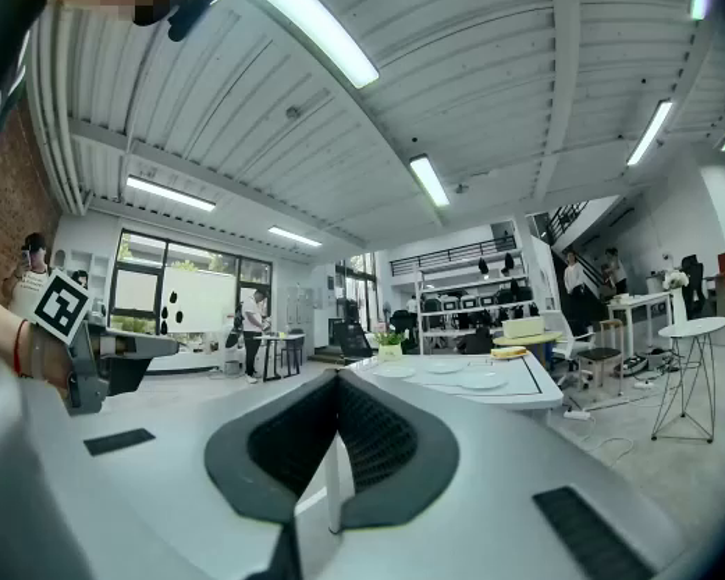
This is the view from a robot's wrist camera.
Could you estimate how far pixel (192, 149) is from the camera?
1.60 metres

the depth at pixel (217, 173)?
2.10 metres

Is pixel (220, 381) less than 1 metre away from where the picture was taken?
No

Which is at a greater distance from the camera, pixel (333, 298) or pixel (490, 180)?
Pixel (333, 298)

What's the distance between pixel (155, 224) and pixel (490, 180)?
5.91 metres

distance from pixel (333, 298) to pixel (217, 173)?
4.72 metres

